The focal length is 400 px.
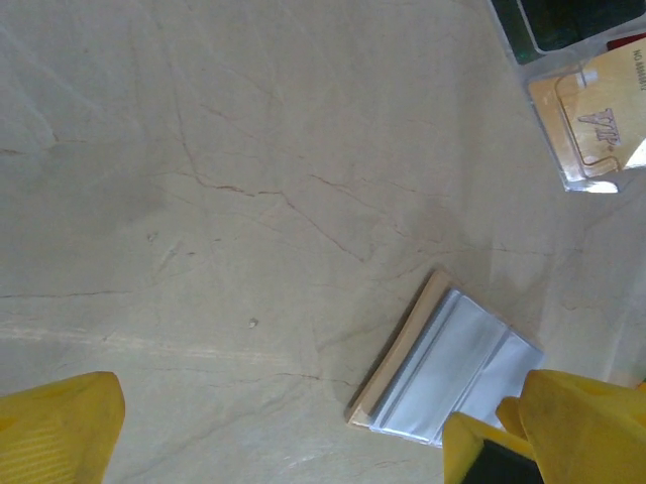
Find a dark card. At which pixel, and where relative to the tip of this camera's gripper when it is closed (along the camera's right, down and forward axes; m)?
(575, 21), offset (0.120, -0.139, 0.091)

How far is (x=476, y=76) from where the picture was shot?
20.4 cm

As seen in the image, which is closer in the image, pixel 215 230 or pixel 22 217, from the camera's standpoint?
pixel 22 217

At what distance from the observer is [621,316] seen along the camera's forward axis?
38.0 cm

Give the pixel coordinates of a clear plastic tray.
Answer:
(550, 130)

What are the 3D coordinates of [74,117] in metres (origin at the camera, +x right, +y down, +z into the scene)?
(-0.079, -0.041, 0.127)

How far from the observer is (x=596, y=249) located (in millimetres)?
318

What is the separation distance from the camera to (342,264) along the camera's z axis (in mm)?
197

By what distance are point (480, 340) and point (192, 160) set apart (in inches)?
8.37

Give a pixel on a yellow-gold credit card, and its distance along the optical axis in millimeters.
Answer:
(606,111), 213 millimeters

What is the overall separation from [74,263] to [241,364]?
0.278 feet

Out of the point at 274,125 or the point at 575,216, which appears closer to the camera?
the point at 274,125

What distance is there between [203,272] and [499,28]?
19.0 centimetres

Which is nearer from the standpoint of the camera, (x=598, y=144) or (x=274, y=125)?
(x=274, y=125)

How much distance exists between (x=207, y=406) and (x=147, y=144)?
11.9 centimetres

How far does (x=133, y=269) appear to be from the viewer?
15.0cm

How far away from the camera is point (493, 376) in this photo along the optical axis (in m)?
0.280

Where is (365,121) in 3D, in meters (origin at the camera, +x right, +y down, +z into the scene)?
(0.022, -0.056, 0.180)

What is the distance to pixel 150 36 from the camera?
0.429ft

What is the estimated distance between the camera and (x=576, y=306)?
1.083 feet
